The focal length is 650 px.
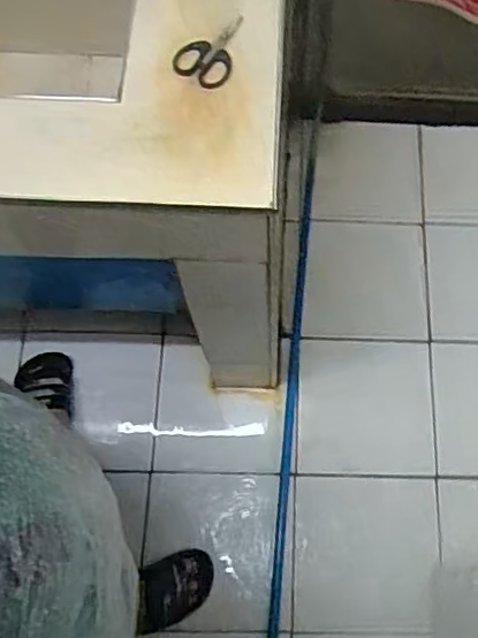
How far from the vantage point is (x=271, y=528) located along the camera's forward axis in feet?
4.616

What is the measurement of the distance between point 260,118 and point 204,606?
104.7 cm

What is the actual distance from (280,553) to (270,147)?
96.6 centimetres

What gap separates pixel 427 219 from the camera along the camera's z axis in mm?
1641

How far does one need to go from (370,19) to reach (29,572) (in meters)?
1.422

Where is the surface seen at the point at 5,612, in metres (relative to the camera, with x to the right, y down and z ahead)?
(-0.116, 0.148, 0.343)

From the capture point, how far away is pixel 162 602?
52.00 inches

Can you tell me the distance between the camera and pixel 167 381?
1.532 metres

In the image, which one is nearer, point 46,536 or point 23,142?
point 46,536

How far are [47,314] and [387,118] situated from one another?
100.6 cm

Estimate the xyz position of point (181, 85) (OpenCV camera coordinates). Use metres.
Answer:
(-0.063, -0.273, 0.774)

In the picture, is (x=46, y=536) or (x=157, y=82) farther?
(x=157, y=82)

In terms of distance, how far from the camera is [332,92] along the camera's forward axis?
1646 millimetres

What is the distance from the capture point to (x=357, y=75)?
1603 millimetres

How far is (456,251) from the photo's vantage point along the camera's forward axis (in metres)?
1.610

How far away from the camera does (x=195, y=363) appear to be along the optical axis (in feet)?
5.024

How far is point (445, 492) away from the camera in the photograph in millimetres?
1425

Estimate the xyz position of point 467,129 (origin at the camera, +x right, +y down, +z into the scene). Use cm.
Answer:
(62.7, -51.6, 171.9)

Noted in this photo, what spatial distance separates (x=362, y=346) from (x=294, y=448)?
0.982 feet

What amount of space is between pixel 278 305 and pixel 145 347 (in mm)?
324
